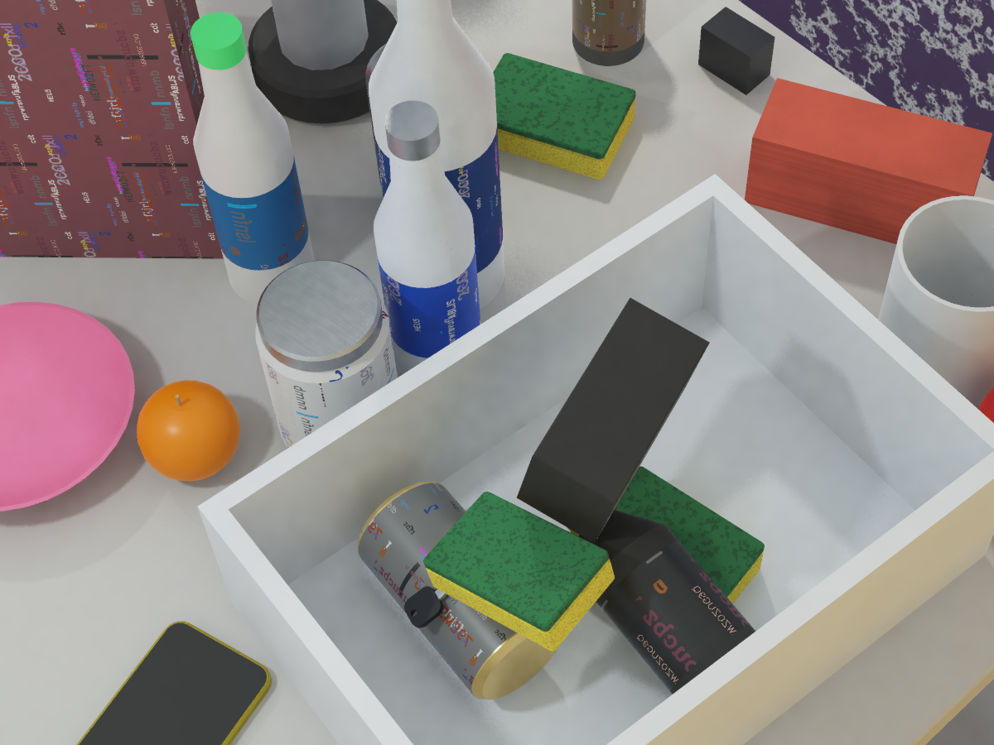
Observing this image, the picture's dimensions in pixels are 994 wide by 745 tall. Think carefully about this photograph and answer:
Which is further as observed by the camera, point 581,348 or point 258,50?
point 258,50

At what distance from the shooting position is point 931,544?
980 mm

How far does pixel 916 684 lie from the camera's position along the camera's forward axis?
103.2cm

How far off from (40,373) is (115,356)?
6.2 centimetres

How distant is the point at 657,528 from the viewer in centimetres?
99.9

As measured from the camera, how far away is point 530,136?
1244 millimetres

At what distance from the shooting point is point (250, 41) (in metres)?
1.296

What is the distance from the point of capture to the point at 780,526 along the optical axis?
3.577 ft

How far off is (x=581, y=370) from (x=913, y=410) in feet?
0.713

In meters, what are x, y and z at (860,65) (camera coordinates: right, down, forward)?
(0.344, -0.291, 1.674)

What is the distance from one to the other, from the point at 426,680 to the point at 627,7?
0.517 m

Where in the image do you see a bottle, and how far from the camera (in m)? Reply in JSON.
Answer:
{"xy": [423, 242], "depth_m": 1.034}

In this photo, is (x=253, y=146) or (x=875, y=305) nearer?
(x=253, y=146)

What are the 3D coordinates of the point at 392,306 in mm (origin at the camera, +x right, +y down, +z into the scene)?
(-65, -41, 1096)

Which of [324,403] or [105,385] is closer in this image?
[324,403]

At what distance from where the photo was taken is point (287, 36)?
1.259 meters

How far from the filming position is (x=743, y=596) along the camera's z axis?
1064 millimetres

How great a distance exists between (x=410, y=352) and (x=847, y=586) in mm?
332
